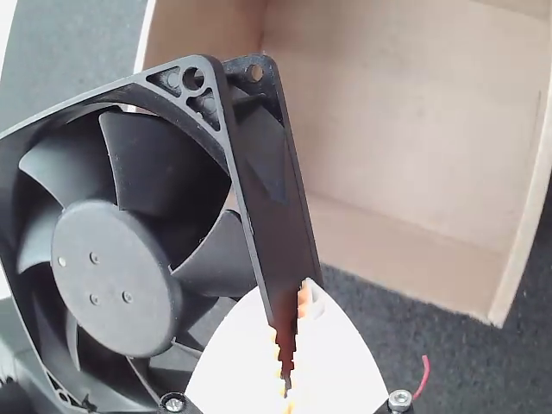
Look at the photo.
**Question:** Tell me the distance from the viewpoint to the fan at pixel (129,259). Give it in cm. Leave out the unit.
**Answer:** 14.5

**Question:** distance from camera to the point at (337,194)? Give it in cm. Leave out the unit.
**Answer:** 25.1

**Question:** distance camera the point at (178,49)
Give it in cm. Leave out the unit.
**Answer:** 20.6

